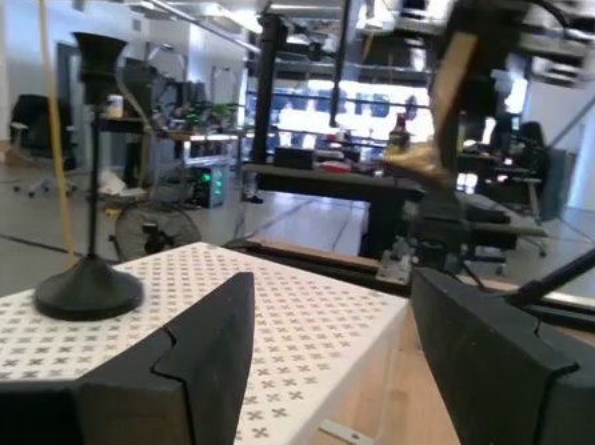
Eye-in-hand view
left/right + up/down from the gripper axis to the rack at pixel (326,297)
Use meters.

Move the gripper 0.016 m right and 0.120 m down.

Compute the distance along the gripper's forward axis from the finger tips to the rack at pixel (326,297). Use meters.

That'd be 0.189 m.

